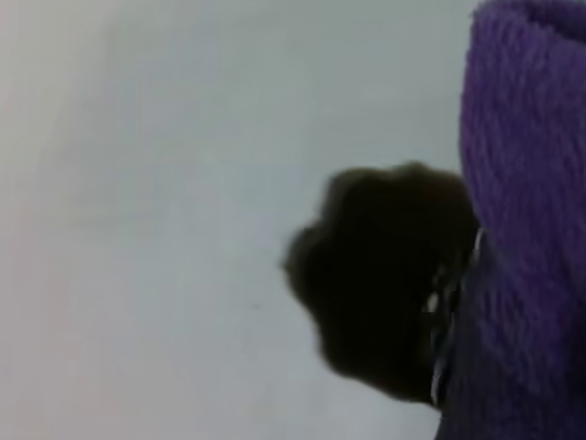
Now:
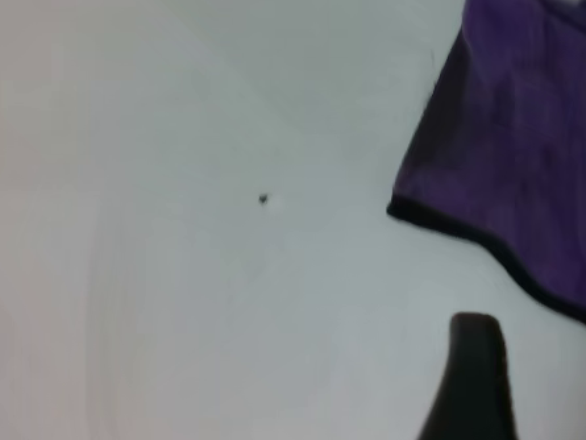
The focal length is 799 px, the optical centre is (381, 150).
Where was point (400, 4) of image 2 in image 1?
out of view
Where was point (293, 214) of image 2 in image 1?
out of view
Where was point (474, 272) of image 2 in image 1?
out of view
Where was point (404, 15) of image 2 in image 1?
out of view
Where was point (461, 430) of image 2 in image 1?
on the gripper
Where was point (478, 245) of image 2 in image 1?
out of view
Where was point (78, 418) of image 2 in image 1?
out of view
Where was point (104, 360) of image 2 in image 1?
out of view
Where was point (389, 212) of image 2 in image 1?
out of view
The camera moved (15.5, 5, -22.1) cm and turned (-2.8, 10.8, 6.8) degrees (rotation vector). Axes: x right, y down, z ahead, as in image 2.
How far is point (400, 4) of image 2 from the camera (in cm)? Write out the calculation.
Same point in image 1: out of view, so can't triangulate
Depth ~ 32.8 cm
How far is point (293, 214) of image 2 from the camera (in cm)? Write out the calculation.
Same point in image 1: out of view, so can't triangulate
Depth ~ 35.0 cm
